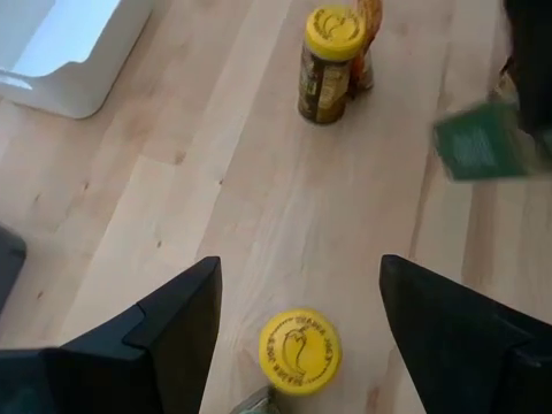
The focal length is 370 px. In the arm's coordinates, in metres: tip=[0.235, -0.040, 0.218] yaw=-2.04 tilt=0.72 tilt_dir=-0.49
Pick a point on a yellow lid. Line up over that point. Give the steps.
Yellow lid: pixel (300, 340)
Going straight down, the gripper lands at: (276, 316)
Error right in the image ≈ 0.014 m
Error up in the image ≈ -0.014 m
Image right, in the arm's axes = (cos(yaw), sin(yaw)) = (cos(-2.04), sin(-2.04)) = (-0.452, -0.892)
Image up, in the arm's axes = (-sin(yaw), cos(yaw)) = (0.892, -0.452)
Move = error right × image right + error up × image up = 0.014 × (-0.452, -0.892) + (-0.014) × (0.892, -0.452) = (-0.019, -0.006) m
Target = tip + move = (0.235, -0.040) + (-0.019, -0.006) = (0.216, -0.046) m
Distance to move = √((-0.019)² + (-0.006)²) = 0.01992 m
Lined up already (within 0.02 m)? 0.01992 < 0.02, so yes
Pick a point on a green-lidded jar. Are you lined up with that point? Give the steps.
Green-lidded jar: pixel (520, 159)
Going straight down, the gripper lands at: (276, 316)
Error right in the image ≈ 0.102 m
Error up in the image ≈ 0.056 m
Image right, in the arm's axes = (cos(yaw), sin(yaw)) = (cos(-2.04), sin(-2.04)) = (-0.452, -0.892)
Image up, in the arm's axes = (-sin(yaw), cos(yaw)) = (0.892, -0.452)
Move = error right × image right + error up × image up = 0.102 × (-0.452, -0.892) + 0.056 × (0.892, -0.452) = (0.004, -0.116) m
Target = tip + move = (0.235, -0.040) + (0.004, -0.116) = (0.239, -0.156) m
Distance to move = √(0.004² + (-0.116)²) = 0.116 m
Lined up (within 0.02 m)? 0.116 ≥ 0.02, so no
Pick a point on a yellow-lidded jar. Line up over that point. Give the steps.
Yellow-lidded jar: pixel (336, 27)
Going straight down, the gripper lands at: (276, 316)
Error right in the image ≈ 0.051 m
Error up in the image ≈ 0.221 m
Image right, in the arm's axes = (cos(yaw), sin(yaw)) = (cos(-2.04), sin(-2.04)) = (-0.452, -0.892)
Image up, in the arm's axes = (-sin(yaw), cos(yaw)) = (0.892, -0.452)
Move = error right × image right + error up × image up = 0.051 × (-0.452, -0.892) + 0.221 × (0.892, -0.452) = (0.174, -0.145) m
Target = tip + move = (0.235, -0.040) + (0.174, -0.145) = (0.409, -0.185) m
Distance to move = √(0.174² + (-0.145)²) = 0.226 m
Lined up already (within 0.02 m)? 0.226 ≥ 0.02, so no
